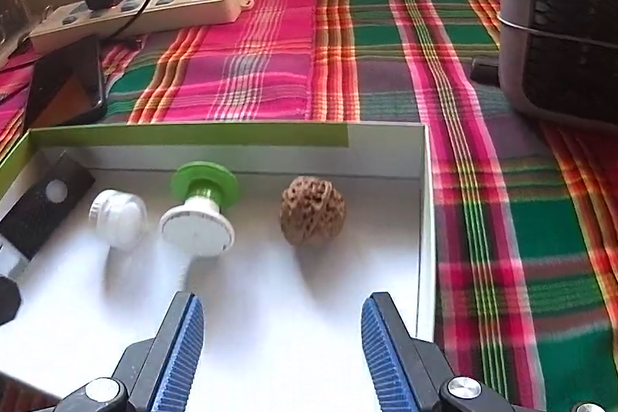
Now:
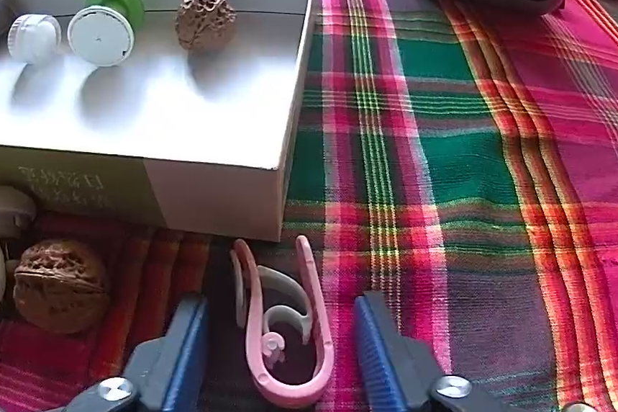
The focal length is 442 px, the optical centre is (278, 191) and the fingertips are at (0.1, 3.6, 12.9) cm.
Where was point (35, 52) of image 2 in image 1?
[122, 239]
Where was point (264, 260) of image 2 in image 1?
out of view
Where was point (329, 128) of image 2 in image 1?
[450, 346]
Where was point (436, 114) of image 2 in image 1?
[552, 310]
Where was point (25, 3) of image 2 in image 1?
[98, 157]
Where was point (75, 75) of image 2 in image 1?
[170, 264]
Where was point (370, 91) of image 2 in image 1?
[489, 288]
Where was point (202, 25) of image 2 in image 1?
[311, 226]
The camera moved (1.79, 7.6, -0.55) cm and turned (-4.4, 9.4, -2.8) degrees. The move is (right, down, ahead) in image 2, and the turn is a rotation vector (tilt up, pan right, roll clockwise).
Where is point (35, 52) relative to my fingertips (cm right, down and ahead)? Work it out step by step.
Same point in image 1: (122, 239)
Lens distortion: too large to triangulate
Depth by eye ≈ 20.1 cm
Right of the camera ≈ -12.9 cm
Down from the camera ≈ -7.4 cm
Offset = (right, down, depth) - fingertips = (-12.9, -7.4, 20.1) - (0.1, 3.6, 12.9) = (-13.0, -11.0, 7.2) cm
Would the fingertips close on that exact spot? no
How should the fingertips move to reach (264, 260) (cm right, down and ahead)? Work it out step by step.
Same point in image 1: out of view, so can't triangulate
Depth by eye ≈ 13.8 cm
Right of the camera = (x - centre x) · depth / focal length = (264 - 278) · 13.8 / 442 = -0.4 cm
Down from the camera = (y - centre y) · depth / focal length = (260 - 191) · 13.8 / 442 = 2.2 cm
Offset = (right, down, depth) - fingertips = (-0.4, 2.2, 13.8) - (0.1, 3.6, 12.9) = (-0.5, -1.4, 0.9) cm
Would the fingertips close on that exact spot? maybe
